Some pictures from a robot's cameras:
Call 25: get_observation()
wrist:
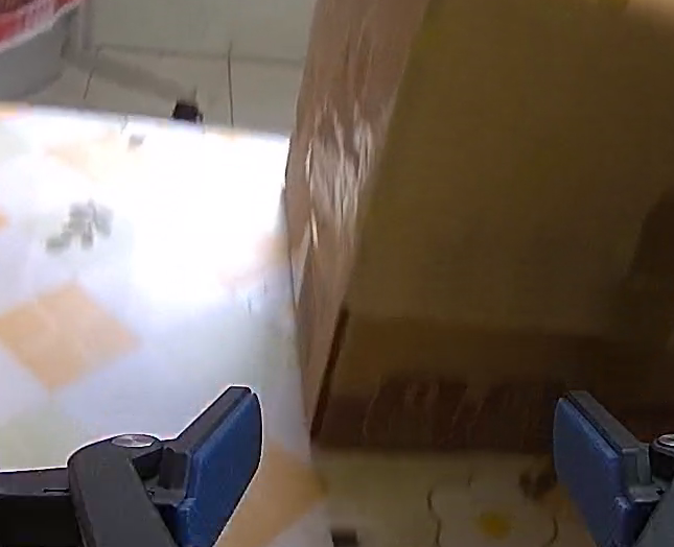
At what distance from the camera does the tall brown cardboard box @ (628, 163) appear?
Roughly 23.4 centimetres
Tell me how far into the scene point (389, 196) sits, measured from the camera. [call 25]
Roughly 23.8 centimetres
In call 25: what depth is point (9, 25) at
Roughly 115.4 centimetres
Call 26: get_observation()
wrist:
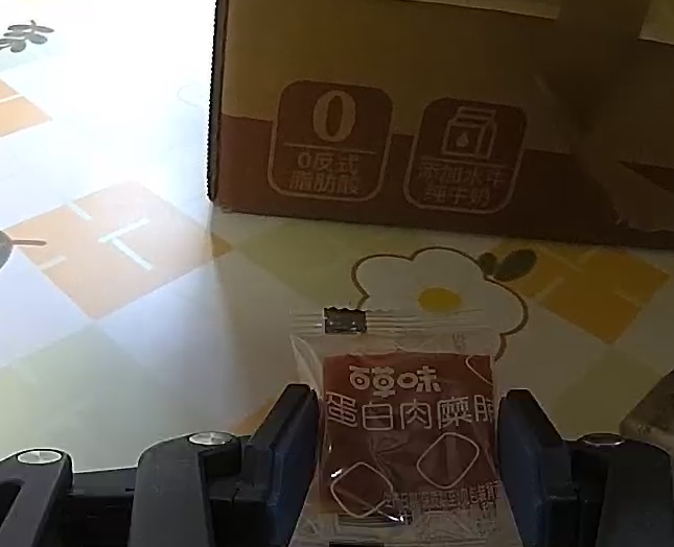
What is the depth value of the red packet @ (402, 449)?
Roughly 14.9 centimetres
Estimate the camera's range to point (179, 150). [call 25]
Roughly 47.5 centimetres
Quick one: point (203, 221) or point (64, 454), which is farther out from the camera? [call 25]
Point (203, 221)
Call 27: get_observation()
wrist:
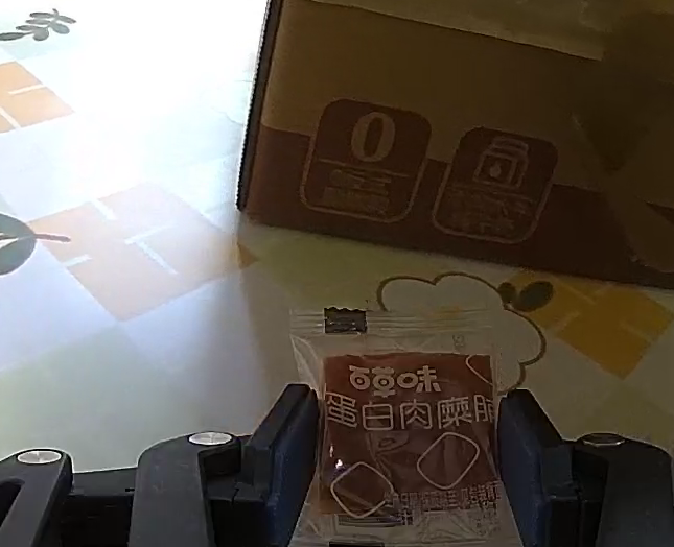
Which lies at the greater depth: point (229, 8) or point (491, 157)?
Point (229, 8)
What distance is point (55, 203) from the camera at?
Roughly 25.0 centimetres
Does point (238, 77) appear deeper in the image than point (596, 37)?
Yes
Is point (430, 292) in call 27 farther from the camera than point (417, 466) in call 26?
Yes
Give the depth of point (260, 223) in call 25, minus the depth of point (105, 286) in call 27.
21.0 centimetres
